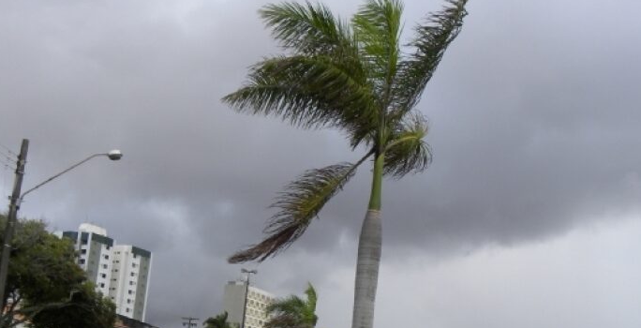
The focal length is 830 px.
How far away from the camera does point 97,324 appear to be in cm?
4549

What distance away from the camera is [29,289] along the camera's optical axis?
3965cm

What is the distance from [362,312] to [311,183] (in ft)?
6.48

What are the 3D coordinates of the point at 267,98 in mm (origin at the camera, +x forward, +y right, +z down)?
(11980, -759, -935)

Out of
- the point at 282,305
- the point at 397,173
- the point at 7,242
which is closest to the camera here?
the point at 397,173

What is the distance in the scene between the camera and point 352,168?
39.3ft

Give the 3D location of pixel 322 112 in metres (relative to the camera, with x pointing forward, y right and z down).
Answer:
(12.00, 0.03, -0.74)

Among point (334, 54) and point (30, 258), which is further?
point (30, 258)

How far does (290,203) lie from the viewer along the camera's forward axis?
37.5 feet

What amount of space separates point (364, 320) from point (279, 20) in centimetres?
426

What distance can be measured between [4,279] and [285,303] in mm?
14531

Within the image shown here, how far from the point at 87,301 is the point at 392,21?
3643 cm

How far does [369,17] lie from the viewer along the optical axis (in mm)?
11856

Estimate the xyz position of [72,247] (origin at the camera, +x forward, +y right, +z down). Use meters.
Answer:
(43.11, -12.67, 4.28)

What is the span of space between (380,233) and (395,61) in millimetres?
2522

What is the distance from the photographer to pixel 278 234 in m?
11.3

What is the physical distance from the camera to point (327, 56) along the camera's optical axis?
11508 millimetres

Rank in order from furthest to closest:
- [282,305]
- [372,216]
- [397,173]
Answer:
[282,305]
[397,173]
[372,216]

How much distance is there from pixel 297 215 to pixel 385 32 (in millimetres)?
2909

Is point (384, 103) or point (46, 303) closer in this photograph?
point (384, 103)

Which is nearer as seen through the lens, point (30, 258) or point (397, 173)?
point (397, 173)

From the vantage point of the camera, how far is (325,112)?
12.0 metres

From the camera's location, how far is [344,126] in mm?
12145
